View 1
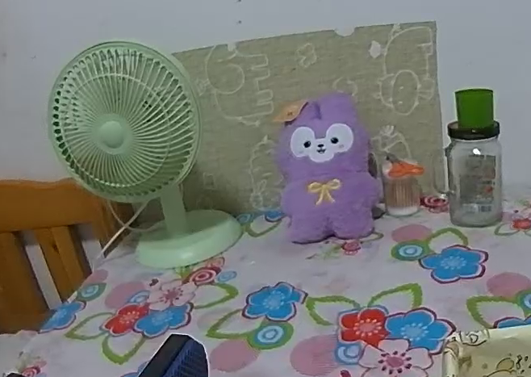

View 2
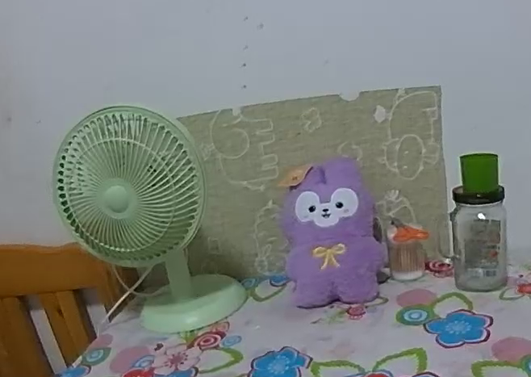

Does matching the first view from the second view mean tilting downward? Yes.
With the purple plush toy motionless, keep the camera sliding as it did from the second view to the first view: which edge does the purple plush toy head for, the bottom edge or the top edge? The top edge.
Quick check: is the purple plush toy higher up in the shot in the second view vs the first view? No.
